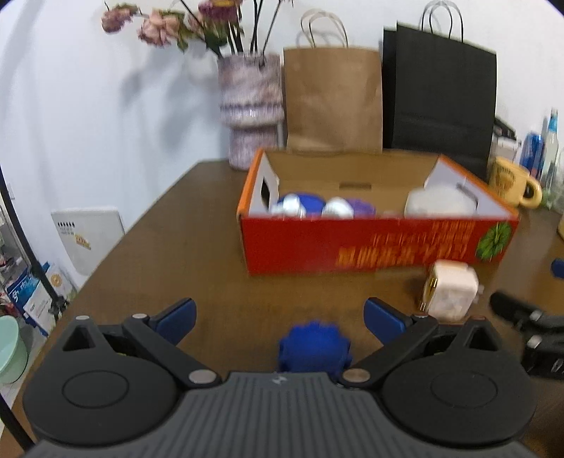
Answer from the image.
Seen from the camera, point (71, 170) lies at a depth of 677 mm.
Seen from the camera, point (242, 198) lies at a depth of 247 mm.
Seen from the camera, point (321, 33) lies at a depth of 446 mm.
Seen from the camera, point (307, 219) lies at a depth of 218 mm.
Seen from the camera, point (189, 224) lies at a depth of 353 mm.
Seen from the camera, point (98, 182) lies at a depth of 698 mm.
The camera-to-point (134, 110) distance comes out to 571 mm.
